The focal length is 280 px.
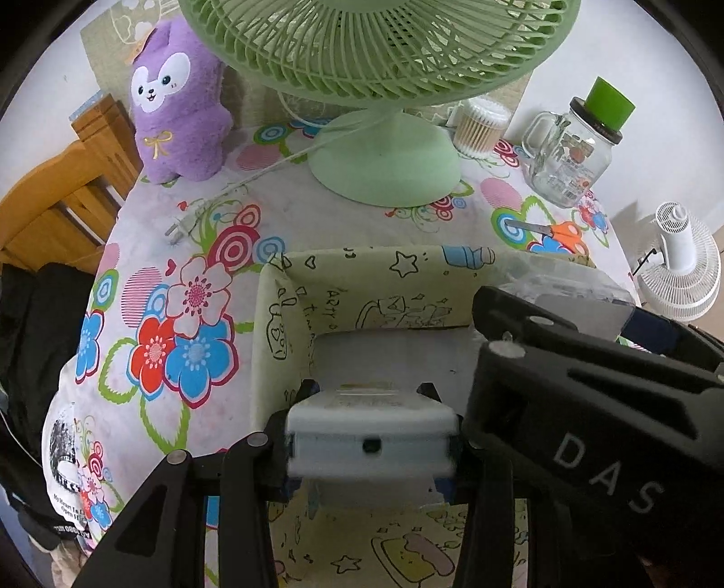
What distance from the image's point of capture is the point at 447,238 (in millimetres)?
243

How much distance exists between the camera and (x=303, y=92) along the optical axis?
135mm

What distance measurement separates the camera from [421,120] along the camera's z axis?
279 millimetres

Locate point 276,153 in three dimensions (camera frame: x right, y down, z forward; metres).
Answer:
(-0.104, -0.191, 0.275)

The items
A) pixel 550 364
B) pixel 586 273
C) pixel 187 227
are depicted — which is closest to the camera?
pixel 550 364

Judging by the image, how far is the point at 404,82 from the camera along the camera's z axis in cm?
11.4

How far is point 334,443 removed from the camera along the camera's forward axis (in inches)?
2.57

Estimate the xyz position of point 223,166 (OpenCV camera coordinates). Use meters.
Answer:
(-0.170, -0.180, 0.268)

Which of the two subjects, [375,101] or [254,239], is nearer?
[375,101]

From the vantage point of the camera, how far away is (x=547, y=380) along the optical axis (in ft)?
0.131

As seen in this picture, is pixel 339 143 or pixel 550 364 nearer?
pixel 550 364

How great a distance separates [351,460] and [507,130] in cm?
46.2

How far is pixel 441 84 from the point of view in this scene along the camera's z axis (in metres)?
0.116

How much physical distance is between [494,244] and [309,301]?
0.194m

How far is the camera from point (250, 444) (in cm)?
7.4

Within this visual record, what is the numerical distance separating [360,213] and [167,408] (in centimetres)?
24.3

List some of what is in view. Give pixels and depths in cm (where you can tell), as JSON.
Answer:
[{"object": "clear case", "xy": [574, 289]}, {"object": "white remote control", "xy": [368, 441], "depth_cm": 6.6}, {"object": "purple plush toy", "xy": [181, 112], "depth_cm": 17.7}, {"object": "pale green fabric storage box", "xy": [375, 271], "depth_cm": 12.5}, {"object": "wooden chair", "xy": [54, 213]}]

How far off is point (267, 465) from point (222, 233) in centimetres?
23.1
